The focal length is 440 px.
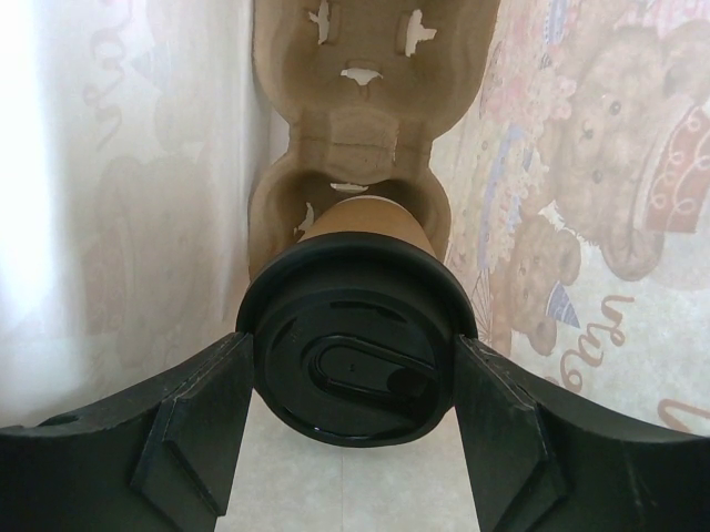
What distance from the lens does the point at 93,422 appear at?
6.6 cm

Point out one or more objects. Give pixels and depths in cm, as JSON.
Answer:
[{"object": "brown moulded carrier", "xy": [361, 100], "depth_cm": 19.0}, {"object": "black-lidded kraft-brown paper cup", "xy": [366, 227], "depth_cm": 15.1}]

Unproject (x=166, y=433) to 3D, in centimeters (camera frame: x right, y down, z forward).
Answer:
(-3.3, 3.0, 7.8)

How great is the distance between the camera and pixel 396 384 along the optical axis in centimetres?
14.5

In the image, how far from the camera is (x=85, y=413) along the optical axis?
74mm

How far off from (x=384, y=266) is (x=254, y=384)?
0.196 ft

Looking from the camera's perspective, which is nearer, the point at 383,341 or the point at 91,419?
the point at 91,419

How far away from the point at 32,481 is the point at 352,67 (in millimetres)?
181

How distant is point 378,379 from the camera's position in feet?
0.478

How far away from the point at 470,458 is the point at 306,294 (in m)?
0.065

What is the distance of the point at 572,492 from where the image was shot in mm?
62

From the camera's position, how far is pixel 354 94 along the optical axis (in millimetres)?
189

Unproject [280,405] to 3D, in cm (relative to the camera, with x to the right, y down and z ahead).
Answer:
(-2.5, 4.9, 15.2)

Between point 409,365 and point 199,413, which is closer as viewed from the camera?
point 199,413

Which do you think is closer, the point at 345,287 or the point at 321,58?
the point at 345,287

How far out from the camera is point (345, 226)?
154 mm

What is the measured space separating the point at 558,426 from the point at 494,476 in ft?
0.121

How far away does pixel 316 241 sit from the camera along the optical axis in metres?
0.141
